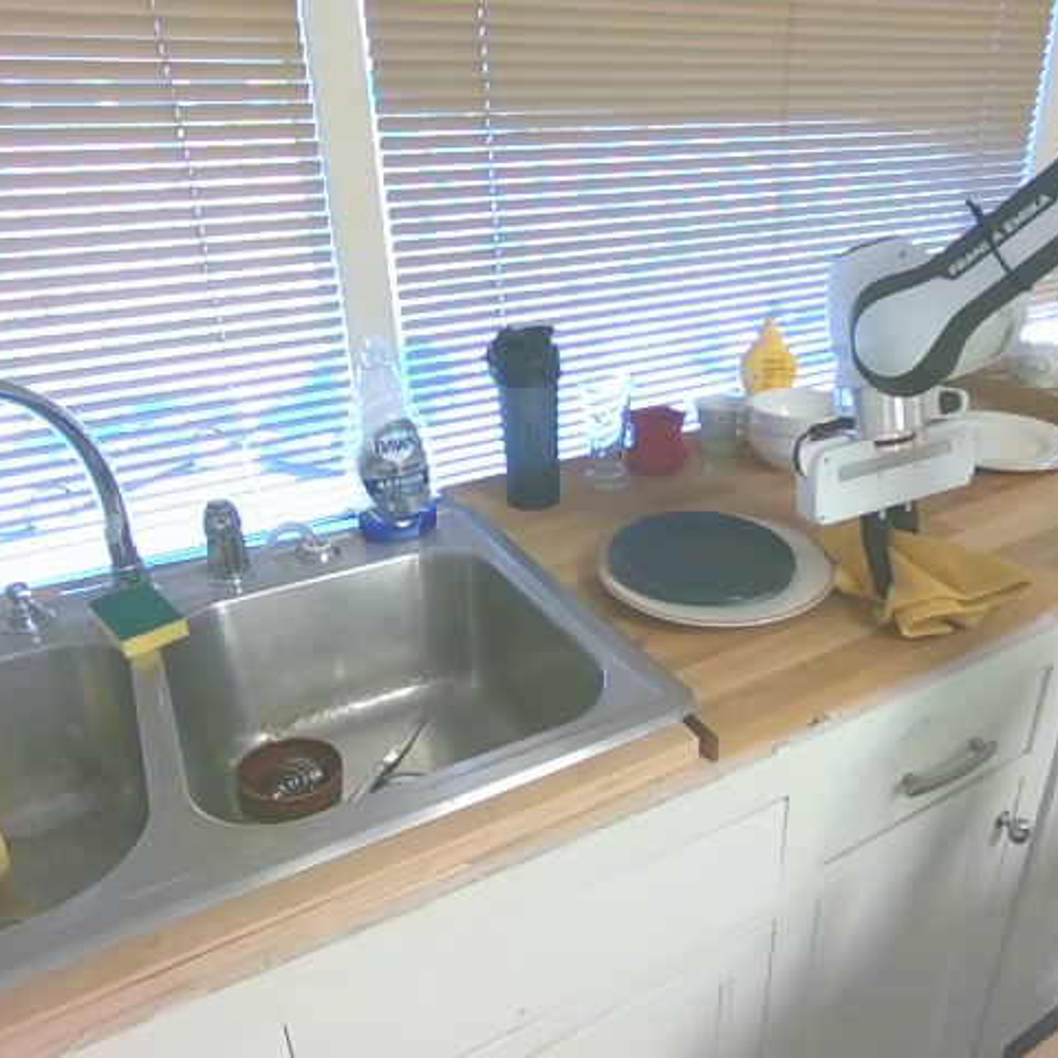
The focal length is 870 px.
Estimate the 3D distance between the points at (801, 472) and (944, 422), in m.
0.16
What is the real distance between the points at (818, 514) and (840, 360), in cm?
15.1
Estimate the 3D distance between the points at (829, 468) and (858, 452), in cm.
3.5
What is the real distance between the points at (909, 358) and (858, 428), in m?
0.15
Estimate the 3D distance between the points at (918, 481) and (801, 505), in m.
0.13
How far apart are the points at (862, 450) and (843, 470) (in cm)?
2.8
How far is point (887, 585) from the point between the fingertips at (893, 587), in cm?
1.5
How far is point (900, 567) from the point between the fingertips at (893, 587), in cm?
2.4
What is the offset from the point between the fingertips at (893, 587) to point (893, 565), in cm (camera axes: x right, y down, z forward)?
-0.7, -2.4, -2.0
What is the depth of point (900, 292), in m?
0.69
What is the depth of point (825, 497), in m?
0.84
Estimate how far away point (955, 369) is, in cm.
71.6
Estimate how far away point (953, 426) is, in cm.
87.4
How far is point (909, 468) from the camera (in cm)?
87.4
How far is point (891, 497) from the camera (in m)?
0.87
